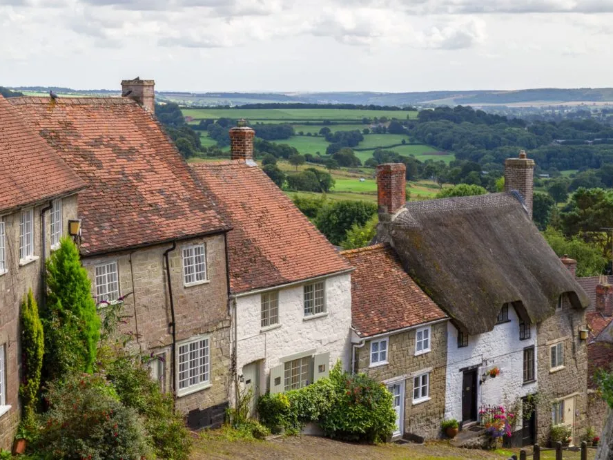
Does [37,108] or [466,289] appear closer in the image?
[37,108]

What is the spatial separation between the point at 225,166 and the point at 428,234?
8344 millimetres

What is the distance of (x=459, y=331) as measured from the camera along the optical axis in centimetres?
3386

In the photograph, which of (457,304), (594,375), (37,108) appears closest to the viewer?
(37,108)

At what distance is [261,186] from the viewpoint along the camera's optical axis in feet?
106

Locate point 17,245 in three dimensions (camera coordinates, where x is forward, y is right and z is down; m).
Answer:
(19.36, -5.77, 0.31)

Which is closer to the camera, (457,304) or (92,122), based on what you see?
(92,122)

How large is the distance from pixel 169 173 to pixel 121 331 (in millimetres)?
5376

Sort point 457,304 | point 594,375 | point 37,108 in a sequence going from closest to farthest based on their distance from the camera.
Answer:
point 37,108, point 457,304, point 594,375

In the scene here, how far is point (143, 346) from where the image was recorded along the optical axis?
24600 mm

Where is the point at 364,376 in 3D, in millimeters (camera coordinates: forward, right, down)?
(30325, 1793, 4542)

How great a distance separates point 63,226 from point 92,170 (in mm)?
3523

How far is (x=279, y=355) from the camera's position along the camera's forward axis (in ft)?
95.4

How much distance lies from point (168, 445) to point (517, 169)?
25.0 metres

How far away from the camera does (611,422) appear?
836 cm

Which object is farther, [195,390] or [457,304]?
[457,304]

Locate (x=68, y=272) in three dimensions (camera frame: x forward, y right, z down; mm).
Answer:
(21038, -5155, 920)

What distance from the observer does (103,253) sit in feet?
75.6

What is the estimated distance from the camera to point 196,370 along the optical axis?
26.5m

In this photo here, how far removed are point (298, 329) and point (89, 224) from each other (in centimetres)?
850

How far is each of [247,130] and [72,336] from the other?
13271mm

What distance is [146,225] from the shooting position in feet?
81.0

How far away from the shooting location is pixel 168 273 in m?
25.2
